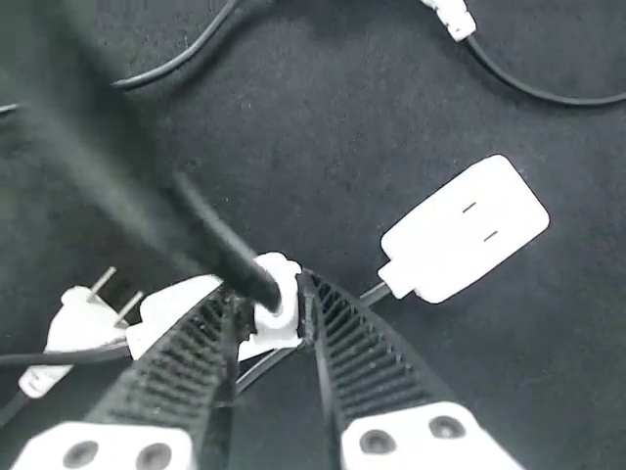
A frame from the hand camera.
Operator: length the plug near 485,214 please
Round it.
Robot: 2 inches
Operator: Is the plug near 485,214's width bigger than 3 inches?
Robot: No
